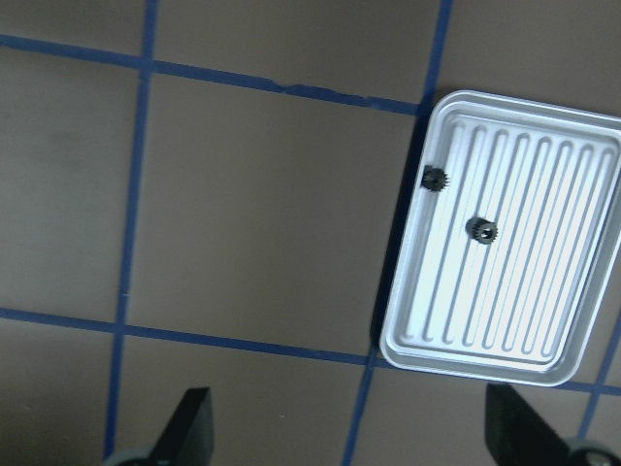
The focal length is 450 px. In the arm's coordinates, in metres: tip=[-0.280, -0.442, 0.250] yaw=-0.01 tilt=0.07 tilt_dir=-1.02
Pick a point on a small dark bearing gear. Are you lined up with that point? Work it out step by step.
Small dark bearing gear: pixel (434, 177)
Spot straight below the gripper: (316, 249)
Error right in the picture ≈ 0.103 m
Error up in the picture ≈ 0.065 m
Picture right, in the arm's axes = (cos(yaw), sin(yaw)) = (cos(-0.01), sin(-0.01)) = (1.000, -0.010)
Picture up, in the arm's axes = (-sin(yaw), cos(yaw)) = (0.010, 1.000)
Move = error right × picture right + error up × picture up = 0.103 × (1.000, -0.010) + 0.065 × (0.010, 1.000) = (0.104, 0.064) m
Goal = tip + move = (-0.280, -0.442) + (0.104, 0.064) = (-0.176, -0.378) m
Length of the move = √(0.104² + 0.064²) = 0.122 m
Lined up (within 0.02 m)? 0.122 ≥ 0.02, so no
